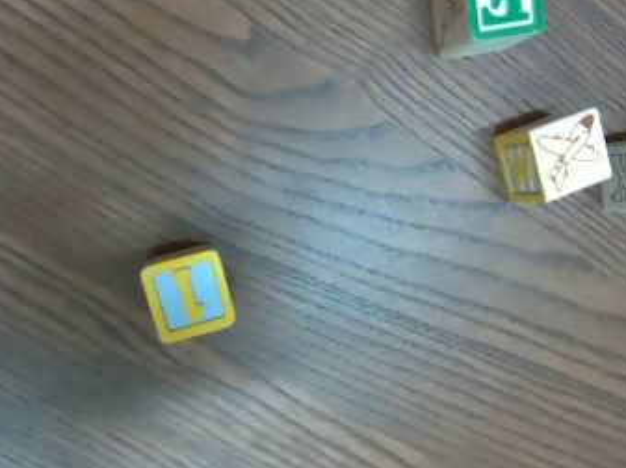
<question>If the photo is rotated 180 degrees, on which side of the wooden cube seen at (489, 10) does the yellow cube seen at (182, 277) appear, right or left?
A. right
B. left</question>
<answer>A</answer>
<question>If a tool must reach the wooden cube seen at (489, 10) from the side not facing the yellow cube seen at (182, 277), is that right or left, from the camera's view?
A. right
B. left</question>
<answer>A</answer>
